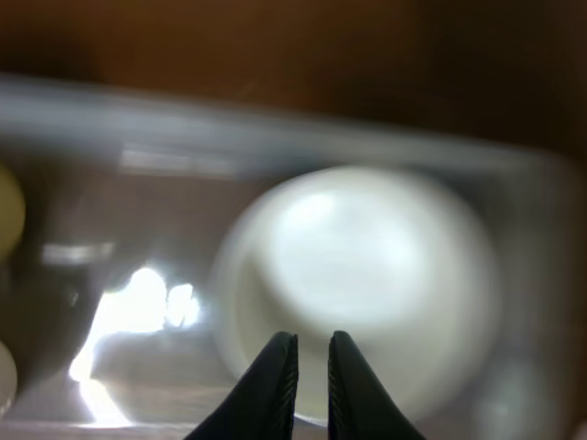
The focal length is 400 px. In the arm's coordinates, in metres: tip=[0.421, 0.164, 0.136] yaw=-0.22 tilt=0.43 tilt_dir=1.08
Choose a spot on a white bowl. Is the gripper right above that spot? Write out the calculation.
White bowl: at (356, 254)
Going straight down, the gripper lands at: (280, 275)
Gap right in the picture ≈ 0.039 m
Gap up in the picture ≈ 0.014 m
Picture right, in the arm's axes = (cos(yaw), sin(yaw)) = (cos(-0.22), sin(-0.22)) = (0.976, -0.218)
Picture up, in the arm's axes = (-sin(yaw), cos(yaw)) = (0.218, 0.976)
Move = gap right × picture right + gap up × picture up = 0.039 × (0.976, -0.218) + 0.014 × (0.218, 0.976) = (0.041, 0.005) m
Target = tip + move = (0.421, 0.164) + (0.041, 0.005) = (0.462, 0.169) m
Distance to move = √(0.041² + 0.005²) = 0.041 m
Lined up (within 0.02 m)? 0.041 ≥ 0.02, so no
